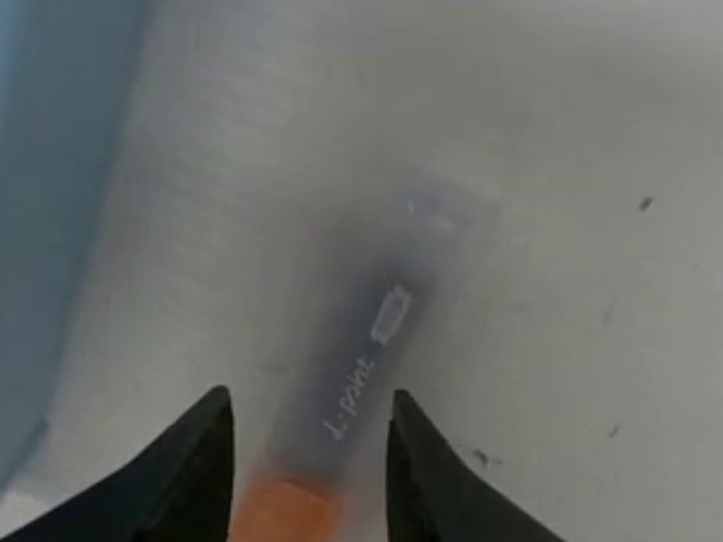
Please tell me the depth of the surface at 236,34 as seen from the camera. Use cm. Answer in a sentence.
The surface at 236,34 lies at roughly 18 centimetres from the camera.
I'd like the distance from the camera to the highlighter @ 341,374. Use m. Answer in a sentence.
From where the picture was taken, the highlighter @ 341,374 is about 0.21 metres away.
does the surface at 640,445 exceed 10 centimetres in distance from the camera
Yes.
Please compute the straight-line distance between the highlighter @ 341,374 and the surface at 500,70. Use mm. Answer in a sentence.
As the crow flies, the highlighter @ 341,374 to the surface at 500,70 is 75 millimetres.
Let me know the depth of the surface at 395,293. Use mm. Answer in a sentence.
From the lens, the surface at 395,293 is about 202 millimetres away.
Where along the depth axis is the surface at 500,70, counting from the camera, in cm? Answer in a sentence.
The surface at 500,70 appears at a camera distance of 18 centimetres.
